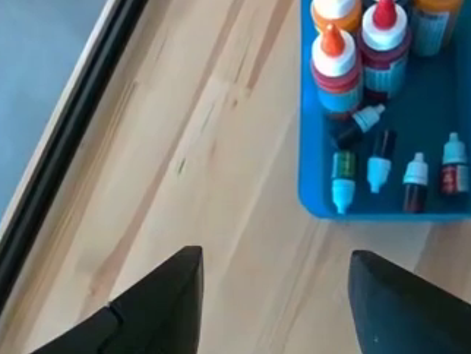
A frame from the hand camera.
Question: Looking at the gripper, is the blue tub at 445,101 off to its left or its right?
Answer: Right.

Question: In this image, how far are the gripper's fingertips from the small vial at 344,158? (Unit: mm)
Answer: Around 268 mm.

Question: Given the gripper's current pointing direction, how far ahead of the fingertips is the blue tub at 445,101? (Unit: mm)
Answer: Around 276 mm.

